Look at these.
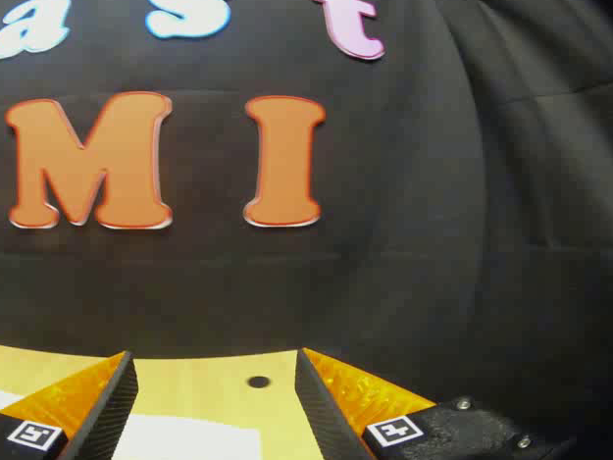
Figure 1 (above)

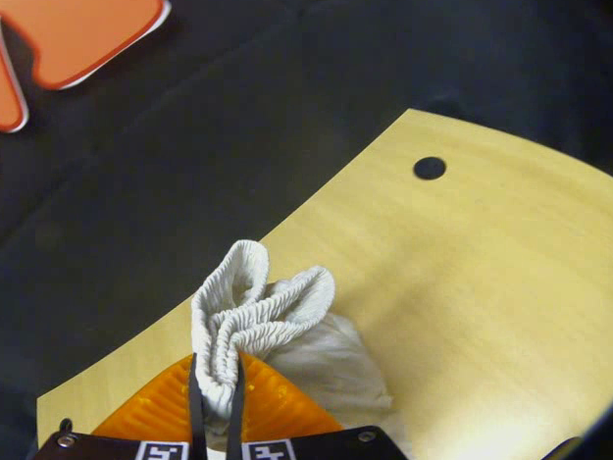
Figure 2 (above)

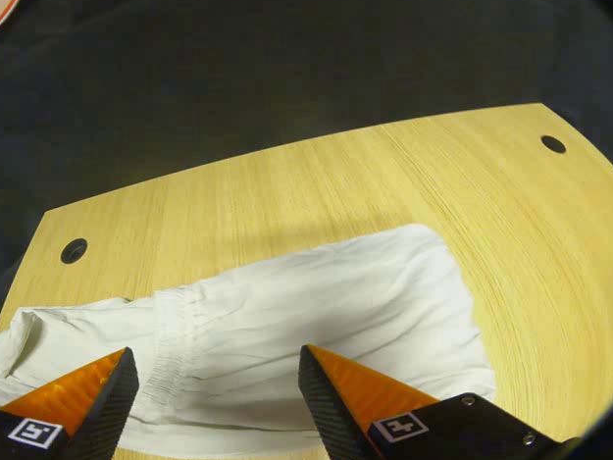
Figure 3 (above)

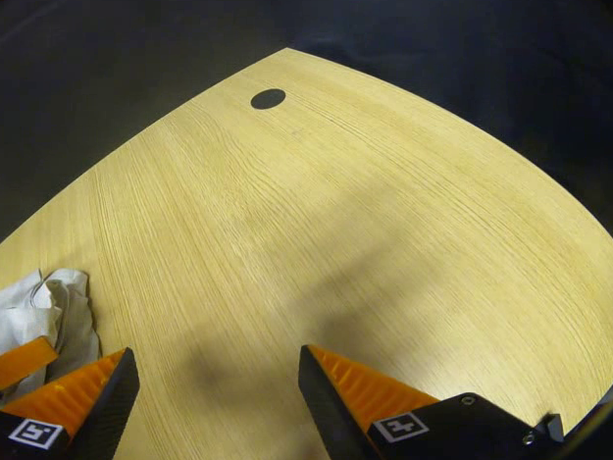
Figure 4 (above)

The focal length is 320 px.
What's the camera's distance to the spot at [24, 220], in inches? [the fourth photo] About 17.3 in
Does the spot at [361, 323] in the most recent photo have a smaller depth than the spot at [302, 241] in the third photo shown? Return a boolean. True
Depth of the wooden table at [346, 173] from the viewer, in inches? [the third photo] About 17.9 in
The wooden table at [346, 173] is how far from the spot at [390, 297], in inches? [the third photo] About 9.7 in
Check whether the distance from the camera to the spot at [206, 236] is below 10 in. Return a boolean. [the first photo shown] False
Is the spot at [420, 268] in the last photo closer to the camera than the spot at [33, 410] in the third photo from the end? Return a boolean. True
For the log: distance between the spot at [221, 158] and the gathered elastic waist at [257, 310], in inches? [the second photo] About 11.6 in
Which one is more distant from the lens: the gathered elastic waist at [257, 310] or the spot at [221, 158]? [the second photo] The spot at [221, 158]
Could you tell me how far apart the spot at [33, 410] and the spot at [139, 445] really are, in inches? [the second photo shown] About 31.9 in
